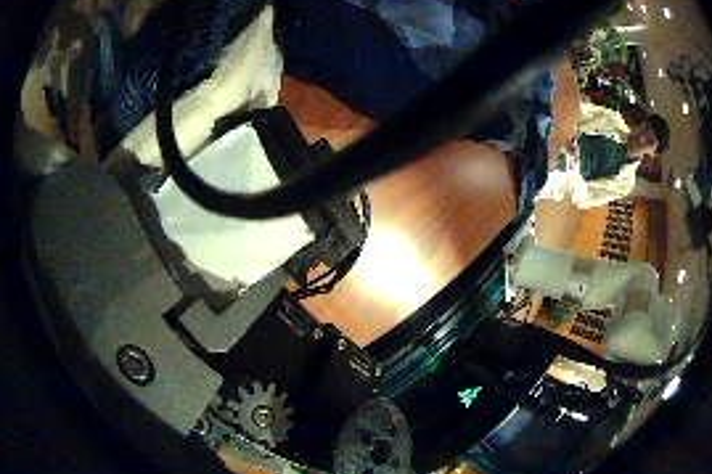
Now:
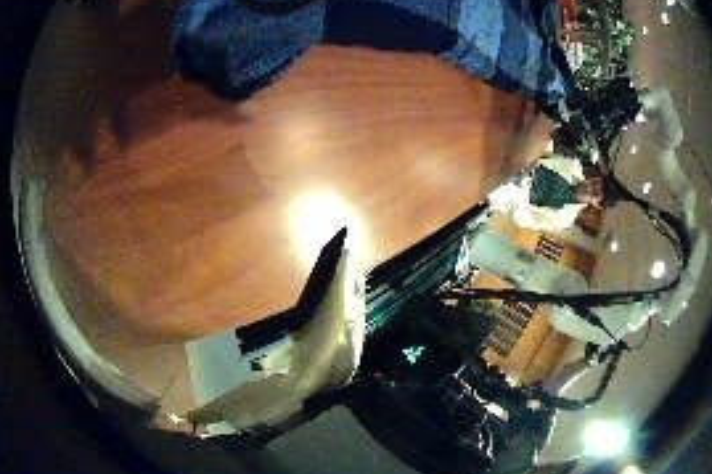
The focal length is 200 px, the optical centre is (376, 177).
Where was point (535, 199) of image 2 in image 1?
[589, 174]
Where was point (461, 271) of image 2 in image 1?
[515, 296]
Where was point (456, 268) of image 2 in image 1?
[507, 296]
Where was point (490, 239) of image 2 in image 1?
[539, 255]
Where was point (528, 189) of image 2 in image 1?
[577, 167]
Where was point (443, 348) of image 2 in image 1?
[498, 387]
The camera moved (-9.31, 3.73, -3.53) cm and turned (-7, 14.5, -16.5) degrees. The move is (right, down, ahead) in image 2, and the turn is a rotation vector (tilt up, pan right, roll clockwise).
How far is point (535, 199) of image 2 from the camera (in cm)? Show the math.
In image 1: (589, 174)
Lens distortion: too large to triangulate
Depth by eye ≈ 100.2 cm
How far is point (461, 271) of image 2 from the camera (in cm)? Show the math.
In image 1: (515, 296)
Lens distortion: too large to triangulate
Depth by eye ≈ 47.0 cm
